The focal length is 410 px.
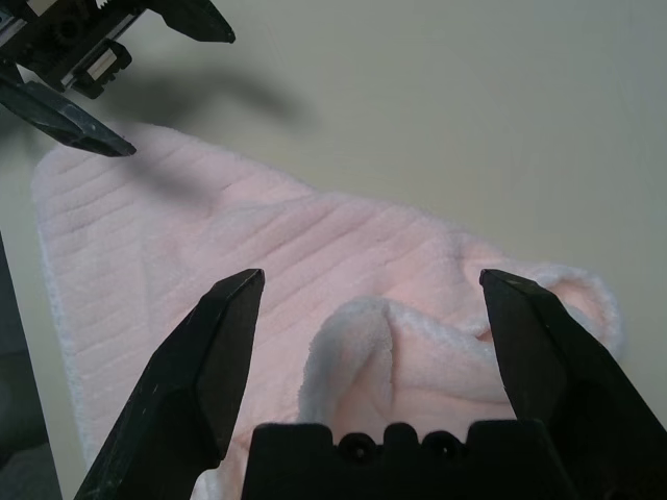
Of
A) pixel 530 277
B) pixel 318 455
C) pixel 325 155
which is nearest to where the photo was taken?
pixel 318 455

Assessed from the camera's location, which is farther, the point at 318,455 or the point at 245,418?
the point at 245,418

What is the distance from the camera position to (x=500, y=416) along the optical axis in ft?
0.635

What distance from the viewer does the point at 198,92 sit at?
0.292 metres

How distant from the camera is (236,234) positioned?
0.245m

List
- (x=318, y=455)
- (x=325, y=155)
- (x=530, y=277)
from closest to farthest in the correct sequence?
(x=318, y=455) < (x=530, y=277) < (x=325, y=155)

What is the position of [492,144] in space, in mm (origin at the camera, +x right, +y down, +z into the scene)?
(100, -65, 249)

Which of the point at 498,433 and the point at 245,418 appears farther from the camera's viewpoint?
the point at 245,418

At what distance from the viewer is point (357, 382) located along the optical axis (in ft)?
0.589

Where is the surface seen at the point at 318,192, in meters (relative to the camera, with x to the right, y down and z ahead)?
(-0.006, -0.036, 0.250)

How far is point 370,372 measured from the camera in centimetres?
18.5

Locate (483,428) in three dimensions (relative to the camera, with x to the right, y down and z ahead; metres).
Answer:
(0.024, 0.028, 0.064)

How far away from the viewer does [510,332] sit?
0.104 m

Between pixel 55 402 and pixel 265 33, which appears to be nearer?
pixel 55 402

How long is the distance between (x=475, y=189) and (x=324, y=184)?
0.292 ft

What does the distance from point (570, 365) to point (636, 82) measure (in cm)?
26.5

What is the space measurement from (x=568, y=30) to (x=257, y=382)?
305mm

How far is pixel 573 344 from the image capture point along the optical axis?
83mm

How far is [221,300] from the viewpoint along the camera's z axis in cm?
9.9

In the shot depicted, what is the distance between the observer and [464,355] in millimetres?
202

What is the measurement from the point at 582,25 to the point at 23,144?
40.1 cm

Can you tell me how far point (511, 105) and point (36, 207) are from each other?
0.316 metres

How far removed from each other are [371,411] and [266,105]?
20.6 centimetres
